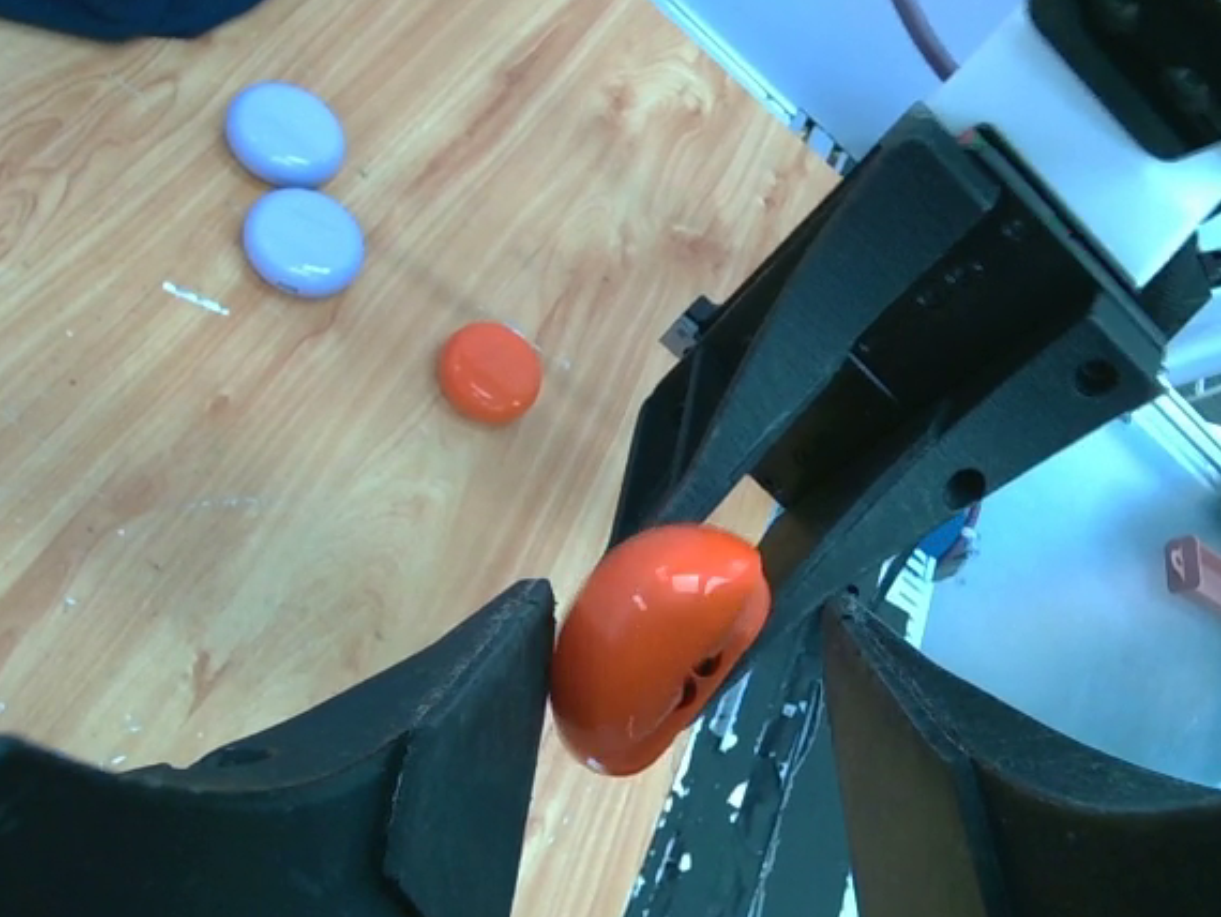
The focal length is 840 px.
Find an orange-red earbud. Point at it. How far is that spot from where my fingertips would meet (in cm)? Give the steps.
Where the fingertips would meet: at (681, 602), depth ≈ 14.9 cm
Orange-red earbud: at (669, 609), depth ≈ 13.3 cm
Ahead = object depth − fingertip depth = 13.3 − 14.9 = -1.6 cm
Right of the fingertips ≈ -0.2 cm
Down from the fingertips ≈ -0.1 cm
Distance = √(ahead² + right² + down²) = √((-1.6)² + (-0.2)² + (-0.1)²) = 1.6 cm
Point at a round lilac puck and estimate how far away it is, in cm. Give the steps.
Location: (303, 243)
Edge pixels: (303, 189), (303, 296)
Apparent size = 296 − 189 = 107 px
True size ≈ 4.9 cm
Depth = focal length × true size / apparent size = 840 × 4.9 / 107 = 38.5 cm
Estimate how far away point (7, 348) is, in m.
0.308
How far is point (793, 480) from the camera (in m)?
0.223
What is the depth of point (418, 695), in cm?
9.0
